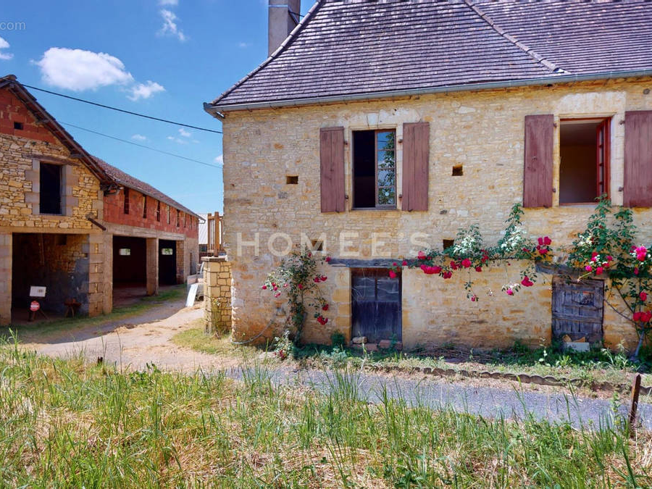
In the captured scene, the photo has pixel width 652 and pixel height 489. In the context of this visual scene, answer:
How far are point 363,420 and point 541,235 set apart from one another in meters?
4.66

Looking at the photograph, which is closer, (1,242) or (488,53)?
(488,53)

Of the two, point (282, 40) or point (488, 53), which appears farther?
point (282, 40)

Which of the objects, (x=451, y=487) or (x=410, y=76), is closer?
(x=451, y=487)

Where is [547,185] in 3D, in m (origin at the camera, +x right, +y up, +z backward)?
(3.73, 1.00, -5.62)

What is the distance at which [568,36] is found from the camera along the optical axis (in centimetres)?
648

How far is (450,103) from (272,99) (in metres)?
3.26

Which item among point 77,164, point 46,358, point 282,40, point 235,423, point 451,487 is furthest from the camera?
point 77,164

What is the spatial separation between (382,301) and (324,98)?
3894 millimetres

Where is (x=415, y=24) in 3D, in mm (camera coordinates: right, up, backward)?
(1920, 4694, -7194)

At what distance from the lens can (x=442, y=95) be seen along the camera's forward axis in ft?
19.5

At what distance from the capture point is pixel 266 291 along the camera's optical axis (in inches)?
265

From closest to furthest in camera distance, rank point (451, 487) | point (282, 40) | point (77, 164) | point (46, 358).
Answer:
1. point (451, 487)
2. point (46, 358)
3. point (282, 40)
4. point (77, 164)

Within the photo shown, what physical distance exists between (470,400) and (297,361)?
285cm

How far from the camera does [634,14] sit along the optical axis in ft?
21.3

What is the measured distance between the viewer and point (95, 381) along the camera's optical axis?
3.57 meters

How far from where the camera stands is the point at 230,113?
674 cm

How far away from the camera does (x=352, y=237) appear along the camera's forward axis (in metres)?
6.36

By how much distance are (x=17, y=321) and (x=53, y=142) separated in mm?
5004

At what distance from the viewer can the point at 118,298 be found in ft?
44.9

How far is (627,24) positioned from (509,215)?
461 centimetres

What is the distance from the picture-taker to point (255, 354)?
6339 mm

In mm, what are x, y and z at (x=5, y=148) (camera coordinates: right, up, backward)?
(-7981, 2400, -8674)
